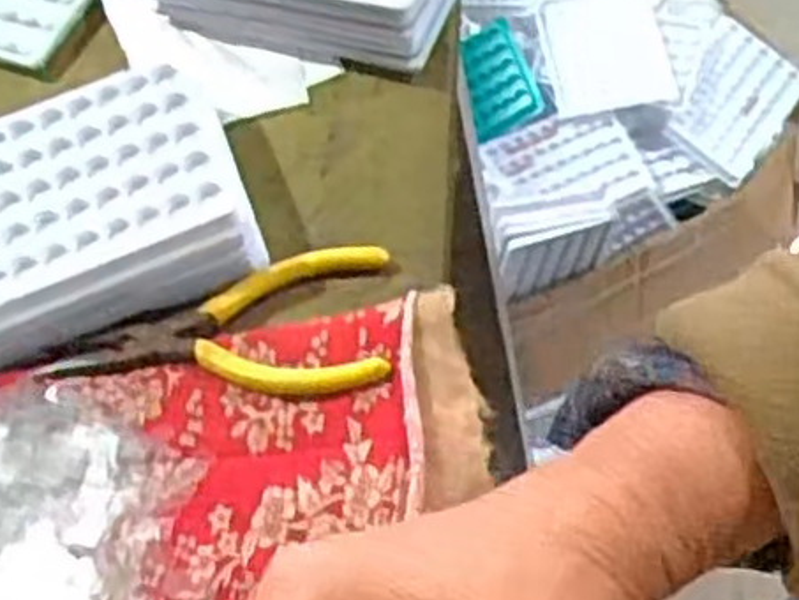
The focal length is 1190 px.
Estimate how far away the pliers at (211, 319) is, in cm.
42.6
